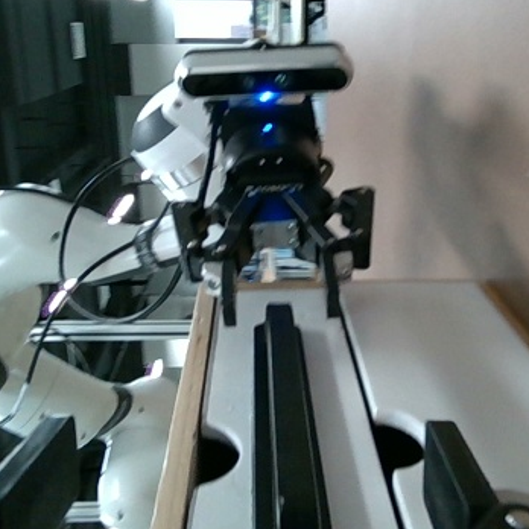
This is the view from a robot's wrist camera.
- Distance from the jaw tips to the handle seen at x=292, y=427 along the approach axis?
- Roughly 1.9 inches ahead of the tips.
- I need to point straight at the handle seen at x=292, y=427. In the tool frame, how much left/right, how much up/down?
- Shift 0.4 inches to the right and 0.9 inches down.
